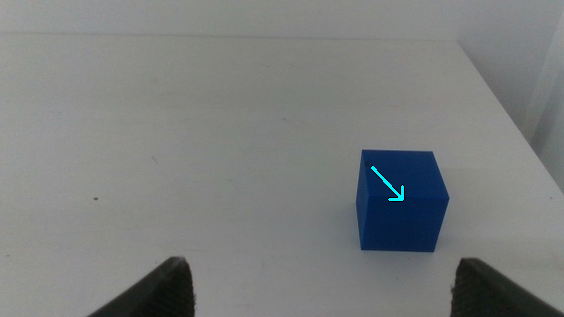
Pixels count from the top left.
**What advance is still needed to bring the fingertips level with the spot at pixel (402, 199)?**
Around 14.8 cm.

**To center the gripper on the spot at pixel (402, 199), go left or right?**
Right.

